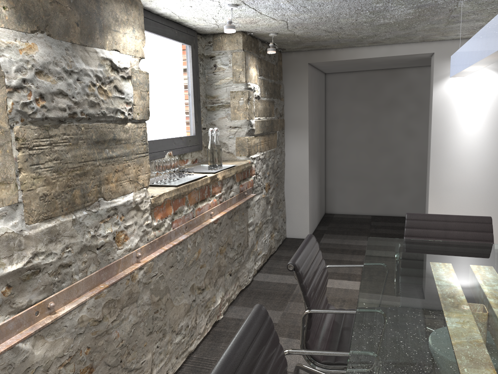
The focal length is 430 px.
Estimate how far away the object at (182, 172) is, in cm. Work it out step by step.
Endpoints: (168, 177), (193, 170)
True span ~ 16.9 cm
Span in pixels = sqrt((193 - 168)**2 + (177 - 170)**2) = 26 px
Distance = focal length * true span / span in pixels = 430 * 16.9 / 26 = 279.5 cm
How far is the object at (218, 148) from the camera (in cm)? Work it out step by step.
Endpoints: (216, 127), (220, 168)
True span ~ 30.8 cm
Span in pixels = sqrt((220 - 216)**2 + (168 - 127)**2) = 41 px
Distance = focal length * true span / span in pixels = 430 * 30.8 / 41 = 323.0 cm
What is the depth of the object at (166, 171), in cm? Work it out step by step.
Endpoints: (150, 171), (179, 171)
True span ~ 17.4 cm
Span in pixels = 179 - 150 = 29 px
Distance = focal length * true span / span in pixels = 430 * 17.4 / 29 = 258.0 cm
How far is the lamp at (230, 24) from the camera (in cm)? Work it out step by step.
Endpoints: (232, 3), (229, 33)
True span ~ 19.1 cm
Span in pixels = sqrt((232 - 229)**2 + (33 - 3)**2) = 30 px
Distance = focal length * true span / span in pixels = 430 * 19.1 / 30 = 273.8 cm
